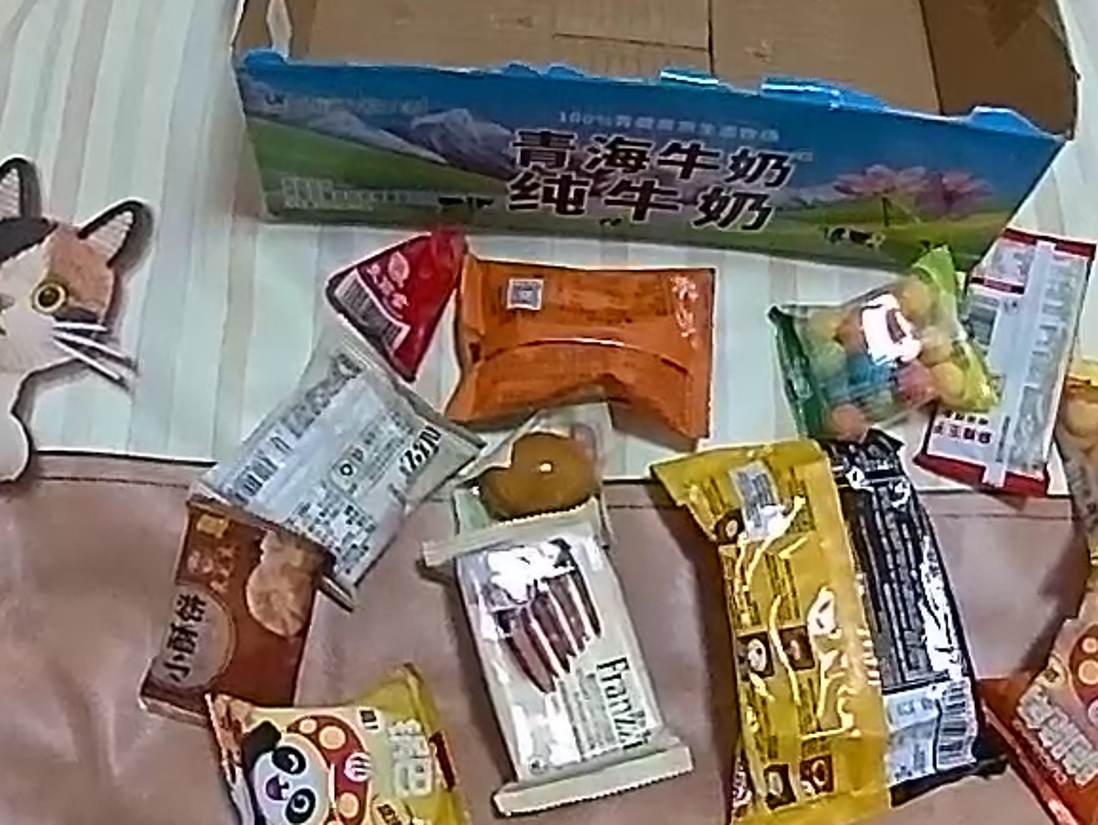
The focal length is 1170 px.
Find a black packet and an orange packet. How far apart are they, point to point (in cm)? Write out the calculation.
Black packet: at (910, 628), depth ≈ 43.6 cm
Orange packet: at (591, 341), depth ≈ 47.2 cm
Gap in the image plane ≈ 16.9 cm
Depth gap = 47.2 − 43.6 = 3.6 cm
Distance = √(gap in the image plane² + depth gap²) = √(16.9² + 3.6²) = 17.3 cm
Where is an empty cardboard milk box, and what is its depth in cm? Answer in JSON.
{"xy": [648, 170], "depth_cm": 44.6}
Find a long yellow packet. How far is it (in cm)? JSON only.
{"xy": [787, 643], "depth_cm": 43.1}
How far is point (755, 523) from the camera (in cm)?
44.5
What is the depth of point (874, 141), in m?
0.412
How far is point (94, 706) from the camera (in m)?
0.424
